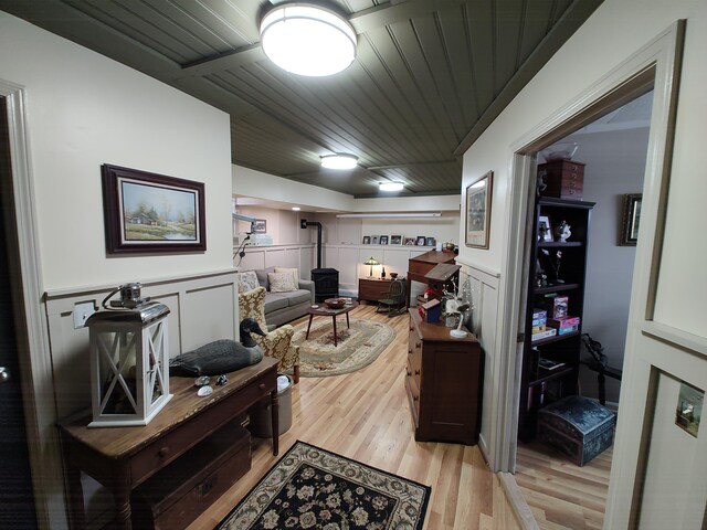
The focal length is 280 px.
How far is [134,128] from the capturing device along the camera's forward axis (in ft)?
4.99

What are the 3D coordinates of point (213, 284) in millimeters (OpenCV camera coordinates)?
(-988, 137, 1996)

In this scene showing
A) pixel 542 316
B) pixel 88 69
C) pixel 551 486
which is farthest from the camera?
pixel 542 316

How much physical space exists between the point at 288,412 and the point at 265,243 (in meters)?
1.62

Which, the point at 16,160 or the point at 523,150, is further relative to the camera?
the point at 523,150

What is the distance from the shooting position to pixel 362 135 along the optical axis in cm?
248

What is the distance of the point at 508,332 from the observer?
1784mm

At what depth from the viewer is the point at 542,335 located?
219 cm

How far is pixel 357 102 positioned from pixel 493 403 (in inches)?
86.1

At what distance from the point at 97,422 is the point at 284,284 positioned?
4.08 m

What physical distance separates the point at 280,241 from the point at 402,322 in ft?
10.1

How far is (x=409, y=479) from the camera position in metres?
1.82

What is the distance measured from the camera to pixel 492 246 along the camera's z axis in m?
2.04

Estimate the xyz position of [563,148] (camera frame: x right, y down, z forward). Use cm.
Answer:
(168, -93, 226)

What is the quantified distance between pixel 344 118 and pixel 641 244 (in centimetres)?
189

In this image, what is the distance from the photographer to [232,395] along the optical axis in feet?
5.26

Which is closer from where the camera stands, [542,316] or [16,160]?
[16,160]

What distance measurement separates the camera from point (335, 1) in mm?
1041

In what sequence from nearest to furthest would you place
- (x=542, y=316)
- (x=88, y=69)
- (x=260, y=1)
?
(x=260, y=1), (x=88, y=69), (x=542, y=316)

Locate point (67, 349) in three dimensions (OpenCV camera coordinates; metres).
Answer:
(-1.33, 0.39, 1.31)

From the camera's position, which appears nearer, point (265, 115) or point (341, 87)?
point (341, 87)

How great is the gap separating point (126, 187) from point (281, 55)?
3.48 ft

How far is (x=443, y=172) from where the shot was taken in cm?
398
